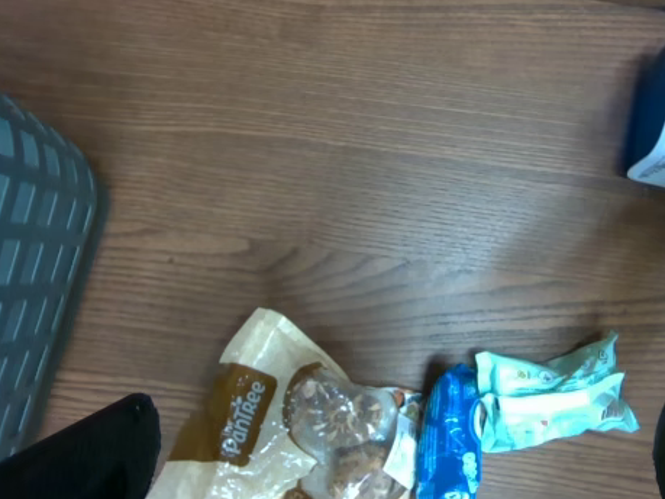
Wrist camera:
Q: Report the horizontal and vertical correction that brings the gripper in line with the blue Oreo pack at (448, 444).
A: right: 3.5 centimeters and down: 20.9 centimeters
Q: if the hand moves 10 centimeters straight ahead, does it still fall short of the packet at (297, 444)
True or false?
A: true
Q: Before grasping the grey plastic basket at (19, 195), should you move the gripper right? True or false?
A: false
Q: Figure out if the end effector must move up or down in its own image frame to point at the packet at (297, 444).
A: down
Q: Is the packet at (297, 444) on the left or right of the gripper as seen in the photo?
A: left
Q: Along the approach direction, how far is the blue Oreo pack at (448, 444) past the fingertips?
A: approximately 18.2 centimeters
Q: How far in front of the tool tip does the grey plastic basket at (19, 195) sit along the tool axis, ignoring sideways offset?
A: approximately 18.7 centimeters
